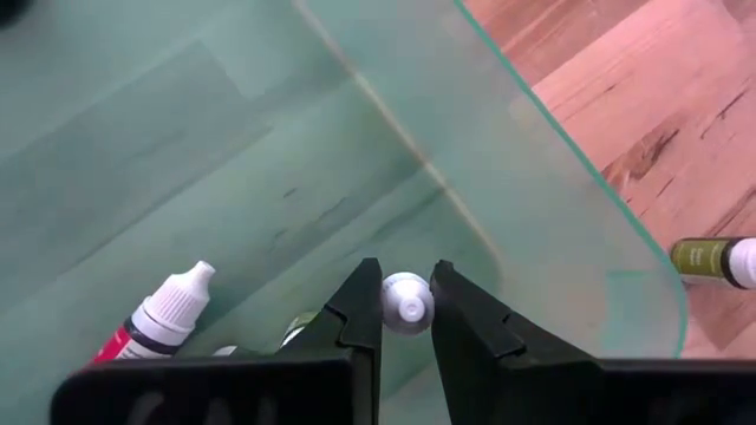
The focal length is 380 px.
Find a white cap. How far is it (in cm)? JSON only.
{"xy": [174, 306], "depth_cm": 11.5}
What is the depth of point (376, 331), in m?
0.07
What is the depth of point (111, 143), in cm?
13.4
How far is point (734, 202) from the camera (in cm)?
16.1
